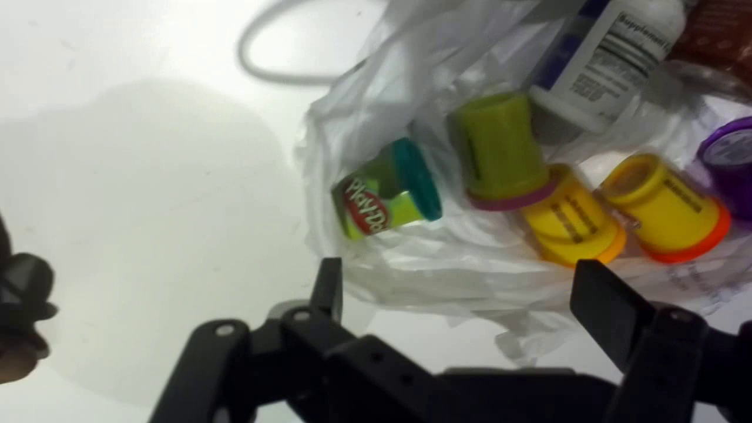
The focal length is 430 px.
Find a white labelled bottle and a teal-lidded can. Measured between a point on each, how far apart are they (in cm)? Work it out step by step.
White labelled bottle: pixel (617, 65), depth ≈ 20.8 cm
Teal-lidded can: pixel (382, 197), depth ≈ 23.0 cm
Gap in the image plane ≈ 12.9 cm
Depth gap = 23.0 - 20.8 = 2.2 cm
Total distance = √(gap in the image plane² + depth gap²) = √(12.9² + 2.2²) = 13.1 cm
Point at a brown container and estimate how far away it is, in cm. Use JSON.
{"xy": [725, 40], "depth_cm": 20.5}
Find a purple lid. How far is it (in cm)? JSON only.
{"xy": [513, 201], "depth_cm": 22.7}
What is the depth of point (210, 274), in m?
0.31
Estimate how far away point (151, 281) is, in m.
0.31
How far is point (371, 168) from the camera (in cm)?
23.7
